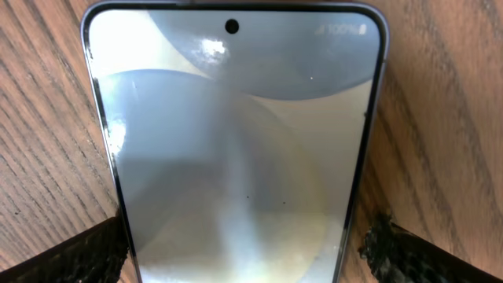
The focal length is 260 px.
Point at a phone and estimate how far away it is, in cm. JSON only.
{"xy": [236, 83], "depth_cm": 6.9}
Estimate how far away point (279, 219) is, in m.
0.087
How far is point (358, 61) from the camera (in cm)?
6.9
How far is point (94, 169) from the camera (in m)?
0.088
